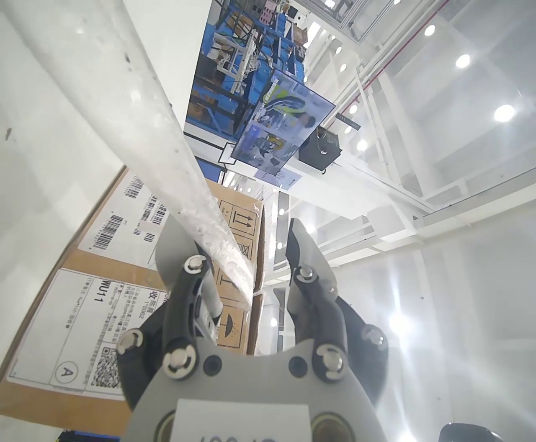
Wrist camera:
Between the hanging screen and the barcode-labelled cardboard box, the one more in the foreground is the barcode-labelled cardboard box.
